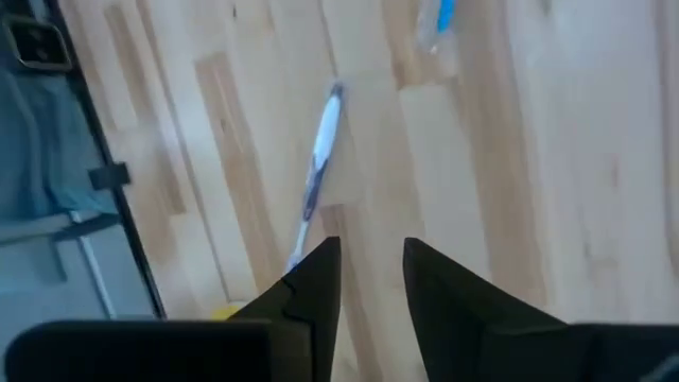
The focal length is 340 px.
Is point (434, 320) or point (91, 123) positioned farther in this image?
point (91, 123)

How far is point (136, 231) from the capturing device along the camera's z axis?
1.280 ft

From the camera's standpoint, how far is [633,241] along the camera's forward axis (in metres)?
0.232

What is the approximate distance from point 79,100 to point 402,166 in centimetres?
35.4

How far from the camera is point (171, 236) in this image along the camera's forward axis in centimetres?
37.3

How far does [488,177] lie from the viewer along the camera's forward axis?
253mm

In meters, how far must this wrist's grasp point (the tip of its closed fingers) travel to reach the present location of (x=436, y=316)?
0.036

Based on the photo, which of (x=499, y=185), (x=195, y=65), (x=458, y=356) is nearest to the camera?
(x=458, y=356)

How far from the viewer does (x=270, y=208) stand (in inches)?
12.68

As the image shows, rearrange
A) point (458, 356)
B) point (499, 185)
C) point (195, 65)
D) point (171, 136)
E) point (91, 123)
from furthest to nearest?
point (91, 123)
point (171, 136)
point (195, 65)
point (499, 185)
point (458, 356)

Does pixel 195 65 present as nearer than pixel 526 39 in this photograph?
No

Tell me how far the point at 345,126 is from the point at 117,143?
0.259 metres

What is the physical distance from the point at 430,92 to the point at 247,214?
0.652ft

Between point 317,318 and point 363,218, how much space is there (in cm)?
23.1

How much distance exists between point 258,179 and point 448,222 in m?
0.171

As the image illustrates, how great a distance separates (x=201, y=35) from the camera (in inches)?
11.92

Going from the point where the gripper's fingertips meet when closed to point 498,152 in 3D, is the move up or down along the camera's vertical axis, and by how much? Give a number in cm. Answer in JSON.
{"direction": "up", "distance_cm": 4.7}

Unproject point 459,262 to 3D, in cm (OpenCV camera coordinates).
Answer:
(9.6, 5.7, 27.5)

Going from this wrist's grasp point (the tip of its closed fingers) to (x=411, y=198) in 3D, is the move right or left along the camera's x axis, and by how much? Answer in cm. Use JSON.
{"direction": "right", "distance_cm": 4.6}

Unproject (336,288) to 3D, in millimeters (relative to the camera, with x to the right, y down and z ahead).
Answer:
(-1, 25, 89)

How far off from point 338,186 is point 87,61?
0.975ft

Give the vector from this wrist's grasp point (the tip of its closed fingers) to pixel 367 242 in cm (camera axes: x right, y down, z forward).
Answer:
(1.3, 2.5, 18.8)

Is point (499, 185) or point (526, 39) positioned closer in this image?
point (526, 39)

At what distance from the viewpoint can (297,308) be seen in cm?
6.3

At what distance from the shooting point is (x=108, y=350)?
35 mm

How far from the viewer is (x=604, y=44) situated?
0.212 metres

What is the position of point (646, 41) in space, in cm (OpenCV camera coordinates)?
(18.4, -9.0, 20.5)
